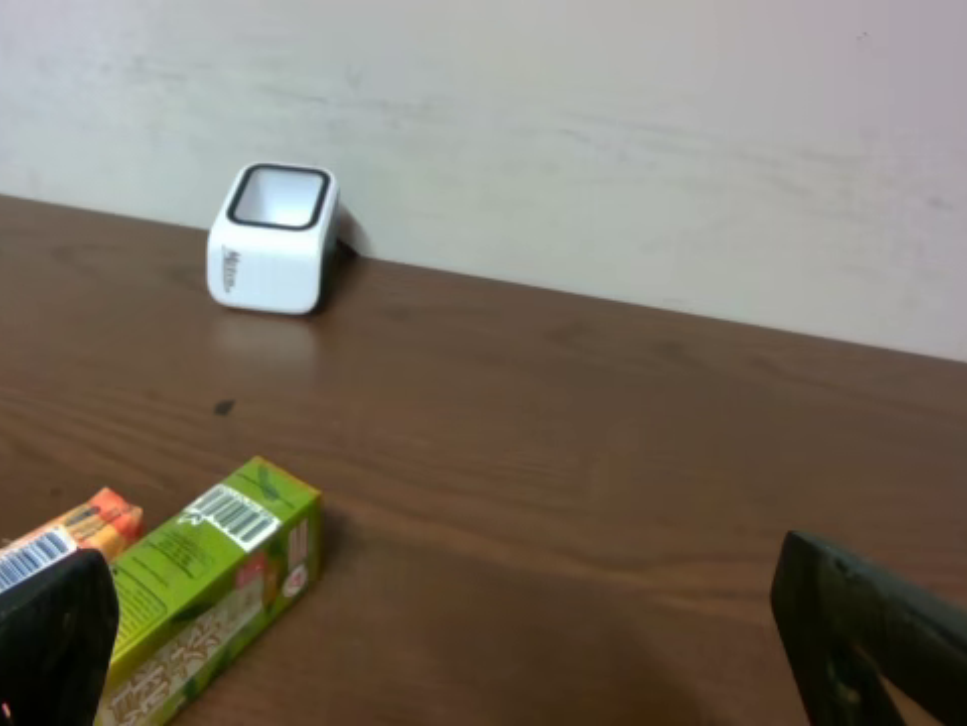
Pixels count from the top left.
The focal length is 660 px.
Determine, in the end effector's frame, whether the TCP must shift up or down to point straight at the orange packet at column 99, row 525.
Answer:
down
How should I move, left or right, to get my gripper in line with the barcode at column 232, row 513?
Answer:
left
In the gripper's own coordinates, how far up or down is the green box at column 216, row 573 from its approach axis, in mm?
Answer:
down: 90mm
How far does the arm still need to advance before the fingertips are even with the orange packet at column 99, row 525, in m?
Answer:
0.122m
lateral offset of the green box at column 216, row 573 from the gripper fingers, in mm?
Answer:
left: 75mm
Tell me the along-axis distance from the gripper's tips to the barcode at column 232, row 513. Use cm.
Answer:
13.1cm
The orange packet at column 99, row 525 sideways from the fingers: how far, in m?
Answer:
left: 0.124m
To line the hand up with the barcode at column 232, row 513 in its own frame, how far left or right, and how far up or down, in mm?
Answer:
left: 77mm; down: 86mm
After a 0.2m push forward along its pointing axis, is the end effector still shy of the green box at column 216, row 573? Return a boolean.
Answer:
false
